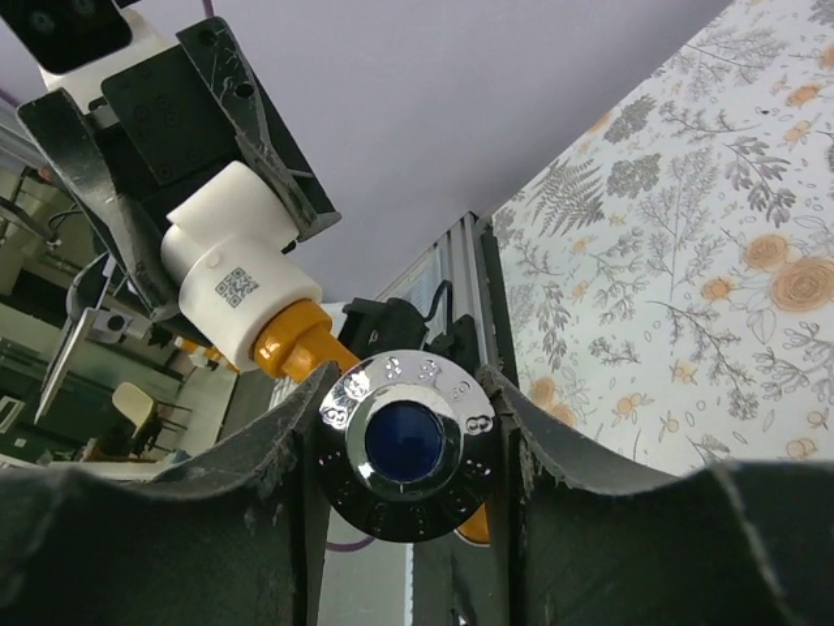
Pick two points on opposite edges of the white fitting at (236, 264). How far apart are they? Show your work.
Real size: about 4.6 cm
Edges: (185, 201), (276, 312)
Apparent size = sqrt((276 - 185)^2 + (312 - 201)^2) = 144 px
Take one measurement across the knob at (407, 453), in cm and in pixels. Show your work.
Real size: about 4.0 cm
Edges: (407, 351), (407, 541)
Apparent size = 541 - 351 = 190 px
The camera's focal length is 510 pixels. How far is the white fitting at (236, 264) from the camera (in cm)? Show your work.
Depth = focal length * real size / apparent size = 510 * 4.6 / 144 = 16.3 cm
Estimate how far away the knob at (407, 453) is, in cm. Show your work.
Depth = focal length * real size / apparent size = 510 * 4.0 / 190 = 10.7 cm
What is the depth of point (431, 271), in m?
0.75
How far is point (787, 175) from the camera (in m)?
0.37
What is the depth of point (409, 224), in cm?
77.6
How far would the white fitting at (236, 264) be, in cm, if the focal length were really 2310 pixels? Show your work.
Depth = focal length * real size / apparent size = 2310 * 4.6 / 144 = 73.8 cm
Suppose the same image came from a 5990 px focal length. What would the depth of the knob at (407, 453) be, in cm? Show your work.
Depth = focal length * real size / apparent size = 5990 * 4.0 / 190 = 126.1 cm
